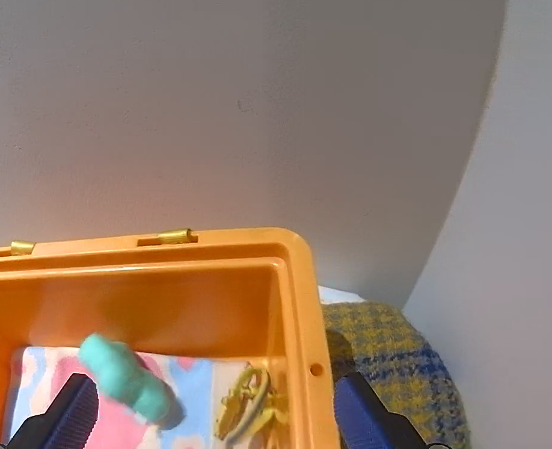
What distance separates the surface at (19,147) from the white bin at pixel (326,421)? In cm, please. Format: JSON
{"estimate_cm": null}

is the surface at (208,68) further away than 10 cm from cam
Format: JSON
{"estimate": true}

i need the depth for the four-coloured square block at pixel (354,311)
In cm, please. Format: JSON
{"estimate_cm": null}

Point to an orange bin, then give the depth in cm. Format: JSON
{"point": [113, 281], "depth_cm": 23.1}

